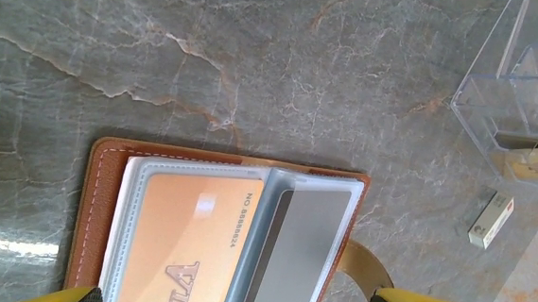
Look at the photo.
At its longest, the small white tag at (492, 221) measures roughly 5.8cm.
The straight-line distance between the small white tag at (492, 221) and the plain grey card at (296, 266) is 29.5cm.
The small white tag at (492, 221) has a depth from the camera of 37.2cm.
